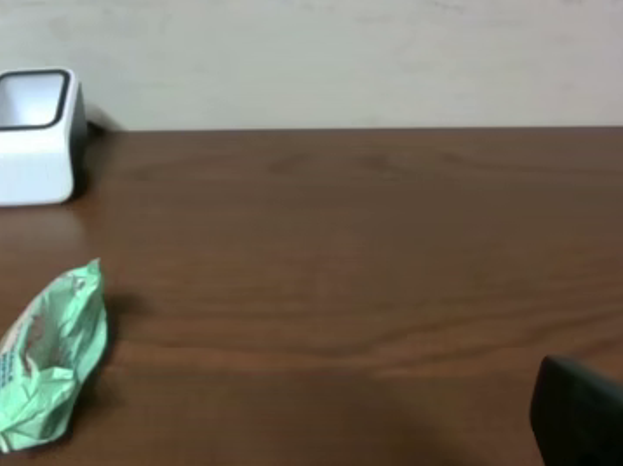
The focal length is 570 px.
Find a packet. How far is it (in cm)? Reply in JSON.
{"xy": [53, 345], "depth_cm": 29.0}
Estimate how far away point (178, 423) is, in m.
0.291
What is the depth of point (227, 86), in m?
0.586
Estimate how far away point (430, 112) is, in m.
0.584
